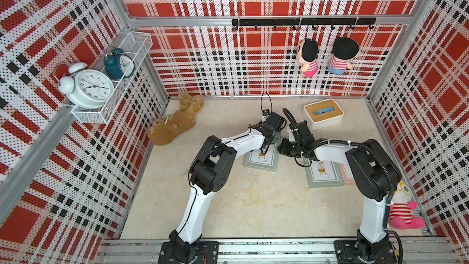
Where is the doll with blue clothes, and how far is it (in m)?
(339, 60), 0.990 m
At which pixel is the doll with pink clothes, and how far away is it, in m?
(307, 56), 0.951 m
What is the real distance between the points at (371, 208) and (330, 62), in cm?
67.7
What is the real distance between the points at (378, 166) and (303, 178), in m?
0.417
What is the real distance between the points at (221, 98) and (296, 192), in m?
0.693
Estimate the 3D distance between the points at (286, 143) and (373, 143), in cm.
39.1
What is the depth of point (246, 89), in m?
1.275
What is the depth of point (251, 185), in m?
0.909
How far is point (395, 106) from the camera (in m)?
1.072
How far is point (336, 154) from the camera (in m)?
0.632
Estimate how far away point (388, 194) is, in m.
0.550
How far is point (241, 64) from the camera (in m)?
1.128
